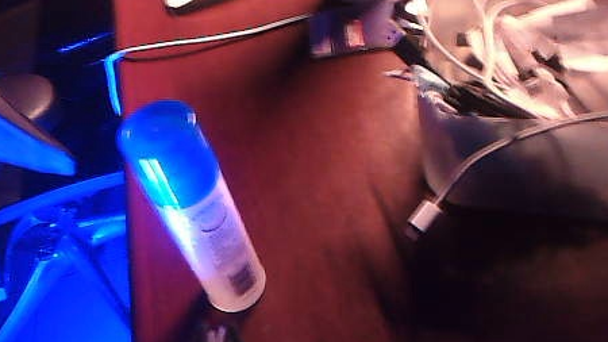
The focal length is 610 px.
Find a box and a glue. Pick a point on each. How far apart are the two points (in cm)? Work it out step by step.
Box: pixel (549, 110), depth ≈ 34.6 cm
Glue: pixel (193, 206), depth ≈ 30.1 cm
Offset across the image ≈ 19.9 cm
Depth offset = 34.6 - 30.1 = 4.5 cm
Total distance = √(offset across the image² + depth offset²) = √(19.9² + 4.5²) = 20.4 cm
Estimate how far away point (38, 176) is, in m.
0.849
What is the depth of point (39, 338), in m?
1.257
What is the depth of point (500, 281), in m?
0.356
